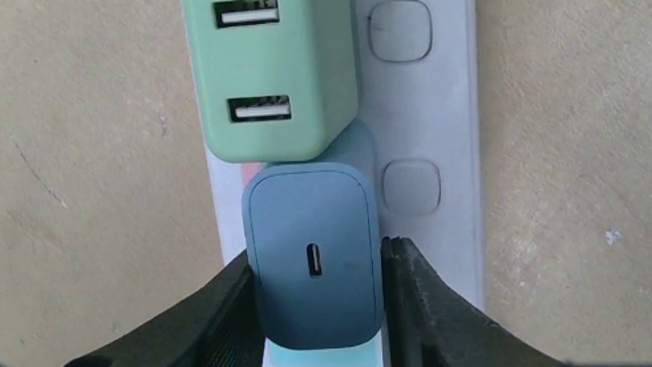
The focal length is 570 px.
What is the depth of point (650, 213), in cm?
17.7
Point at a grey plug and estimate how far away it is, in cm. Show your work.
Position in the image: (311, 228)
Endpoints: (248, 241), (379, 232)
Apparent size = sqrt((379 - 248)^2 + (241 - 232)^2) = 131 px
Physical size ≈ 2.9 cm
Depth = focal length * physical size / apparent size = 570 * 2.9 / 131 = 12.6 cm
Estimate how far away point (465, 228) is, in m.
0.17
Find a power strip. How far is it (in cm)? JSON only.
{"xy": [444, 93], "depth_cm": 15.6}
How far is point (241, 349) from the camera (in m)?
0.11
